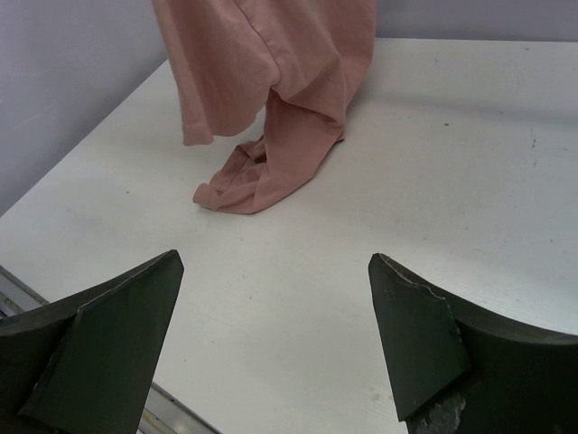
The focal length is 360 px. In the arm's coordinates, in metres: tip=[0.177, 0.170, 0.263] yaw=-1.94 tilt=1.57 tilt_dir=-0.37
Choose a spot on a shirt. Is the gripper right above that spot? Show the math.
Shirt: at (289, 89)
Going straight down, the gripper lands at: (355, 398)
Offset right in the image ≈ -0.021 m
Offset up in the image ≈ 0.293 m
Image right, in the arm's axes = (cos(yaw), sin(yaw)) = (cos(-1.94), sin(-1.94)) = (-0.361, -0.933)
Image up, in the arm's axes = (-sin(yaw), cos(yaw)) = (0.933, -0.361)
Move = offset right × image right + offset up × image up = -0.021 × (-0.361, -0.933) + 0.293 × (0.933, -0.361) = (0.281, -0.086) m
New position = tip + move = (0.177, 0.170) + (0.281, -0.086) = (0.458, 0.084) m
Distance to move = √(0.281² + (-0.086)²) = 0.294 m
Lined up (within 0.02 m)? 0.294 ≥ 0.02, so no
